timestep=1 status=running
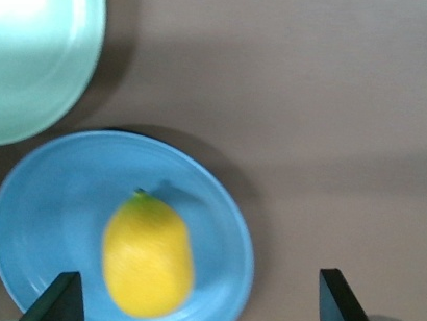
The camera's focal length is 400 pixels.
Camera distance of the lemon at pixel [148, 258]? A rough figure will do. 271 mm from the camera.
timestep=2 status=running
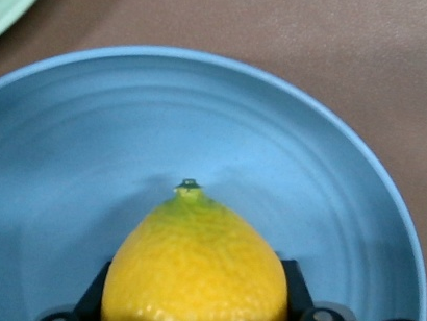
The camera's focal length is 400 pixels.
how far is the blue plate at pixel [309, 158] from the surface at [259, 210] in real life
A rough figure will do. 27 mm
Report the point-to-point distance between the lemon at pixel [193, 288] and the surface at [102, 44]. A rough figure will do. 91 mm
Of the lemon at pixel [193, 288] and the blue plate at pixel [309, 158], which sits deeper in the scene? The blue plate is the farther one.
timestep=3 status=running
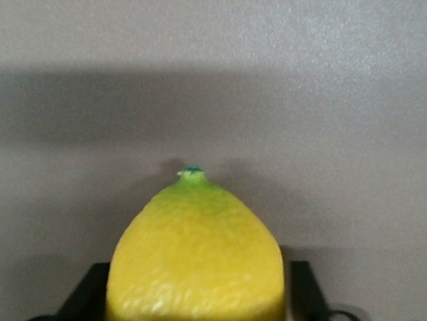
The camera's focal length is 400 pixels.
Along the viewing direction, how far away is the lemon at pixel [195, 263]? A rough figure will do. The camera is 114 mm from the lemon at pixel [195, 263].
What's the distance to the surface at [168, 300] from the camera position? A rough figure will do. The camera is 110 mm from the surface at [168, 300].
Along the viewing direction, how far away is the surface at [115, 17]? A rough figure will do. The surface at [115, 17] sits about 144 mm away.
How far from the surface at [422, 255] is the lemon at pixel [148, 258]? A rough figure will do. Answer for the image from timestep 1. My estimate is 200 mm.
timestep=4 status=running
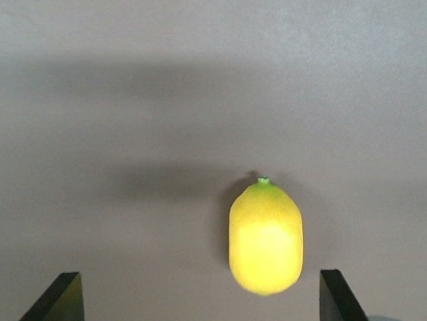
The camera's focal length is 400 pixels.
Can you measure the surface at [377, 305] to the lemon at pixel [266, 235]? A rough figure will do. Around 153 mm, point to point.
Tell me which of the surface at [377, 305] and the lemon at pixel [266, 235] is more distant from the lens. The surface at [377, 305] sits farther back.
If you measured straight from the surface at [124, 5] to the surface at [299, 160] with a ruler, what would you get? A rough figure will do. roughly 189 mm
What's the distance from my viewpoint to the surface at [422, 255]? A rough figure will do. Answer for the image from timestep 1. Depth: 299 mm.
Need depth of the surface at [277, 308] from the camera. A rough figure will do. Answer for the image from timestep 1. 333 mm from the camera.
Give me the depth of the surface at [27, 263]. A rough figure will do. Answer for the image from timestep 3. The depth is 167 mm.
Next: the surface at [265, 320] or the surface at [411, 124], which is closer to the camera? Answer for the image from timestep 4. The surface at [411, 124], by the look of it.
